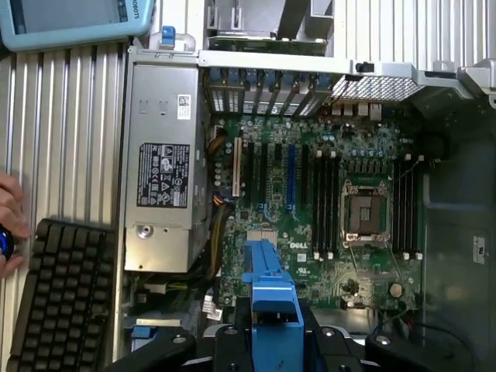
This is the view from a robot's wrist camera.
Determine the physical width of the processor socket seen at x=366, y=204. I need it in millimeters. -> About 76 millimeters across.
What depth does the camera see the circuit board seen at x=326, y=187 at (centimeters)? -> I'd say 46.1 centimeters.
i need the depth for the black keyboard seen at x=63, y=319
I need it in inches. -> 16.8 inches from the camera.
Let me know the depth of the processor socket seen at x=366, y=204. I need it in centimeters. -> Estimated at 46.3 centimeters.
